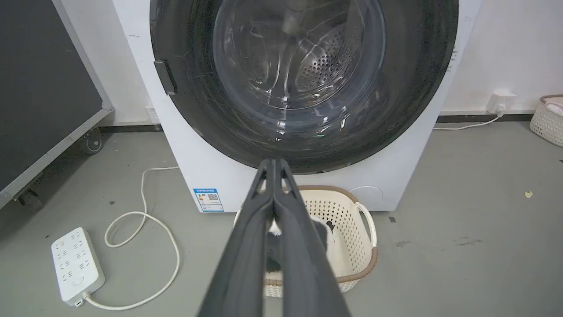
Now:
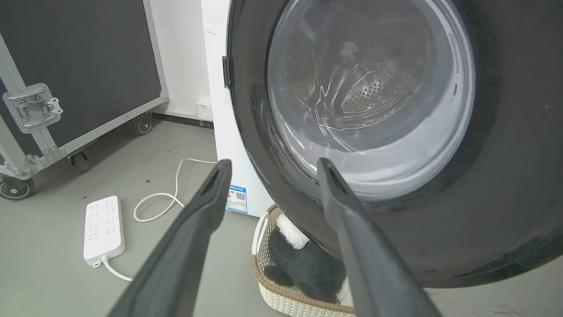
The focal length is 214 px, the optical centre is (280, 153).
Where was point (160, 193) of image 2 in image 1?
[129, 212]
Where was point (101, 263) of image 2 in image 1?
[83, 300]
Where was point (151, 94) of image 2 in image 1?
[90, 109]
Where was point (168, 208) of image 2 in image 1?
[141, 225]
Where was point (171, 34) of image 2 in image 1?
[96, 37]
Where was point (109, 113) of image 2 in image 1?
[47, 140]
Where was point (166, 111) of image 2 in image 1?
[114, 122]
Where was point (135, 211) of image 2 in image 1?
[106, 238]
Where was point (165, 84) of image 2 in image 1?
[104, 93]
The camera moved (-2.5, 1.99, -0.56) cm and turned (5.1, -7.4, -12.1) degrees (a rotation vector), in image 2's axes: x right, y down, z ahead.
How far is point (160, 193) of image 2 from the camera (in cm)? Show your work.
Same point in image 1: (129, 212)
Lens distortion: small
Without the rotation = (129, 212) rotated by (-5.1, 7.4, 12.1) degrees = (154, 199)
Parallax in x = 154 − 160 = -6 px, too small to triangulate
Depth by eye ≈ 79.2 cm
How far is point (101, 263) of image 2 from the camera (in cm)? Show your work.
Same point in image 1: (83, 300)
Lens distortion: too large to triangulate
Depth by eye ≈ 55.6 cm
